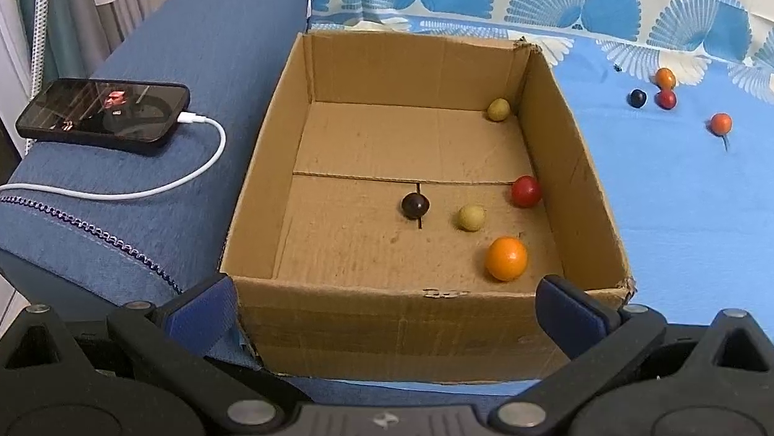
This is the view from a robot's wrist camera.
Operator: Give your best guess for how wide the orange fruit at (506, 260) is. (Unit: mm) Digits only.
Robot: 36
